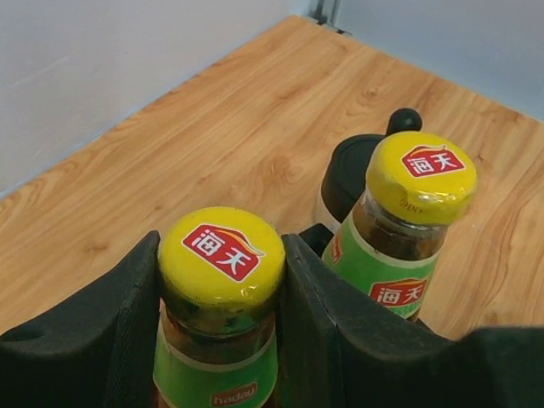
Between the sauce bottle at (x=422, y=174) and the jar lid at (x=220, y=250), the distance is 7.0 cm.
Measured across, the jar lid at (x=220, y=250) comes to 3.0 cm.
